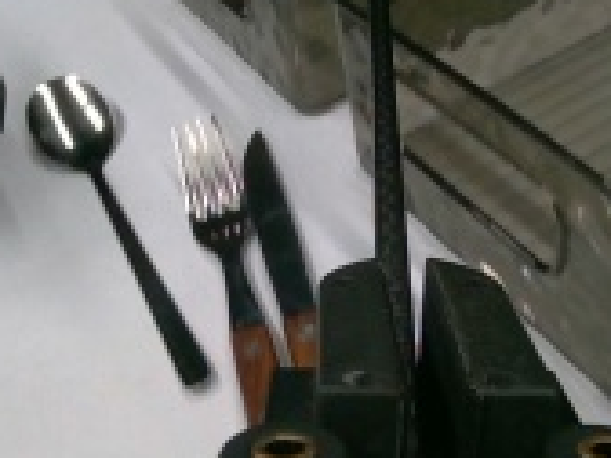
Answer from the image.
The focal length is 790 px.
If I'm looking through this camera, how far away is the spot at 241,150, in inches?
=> 13.3 inches.
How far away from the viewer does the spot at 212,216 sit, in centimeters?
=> I'd estimate 30.7 centimeters.
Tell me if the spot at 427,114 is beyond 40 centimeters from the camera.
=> Nope
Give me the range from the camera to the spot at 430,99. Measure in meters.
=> 0.235 meters or so.
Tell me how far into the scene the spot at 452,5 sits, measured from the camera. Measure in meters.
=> Looks like 0.301 meters.
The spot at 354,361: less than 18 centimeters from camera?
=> Yep
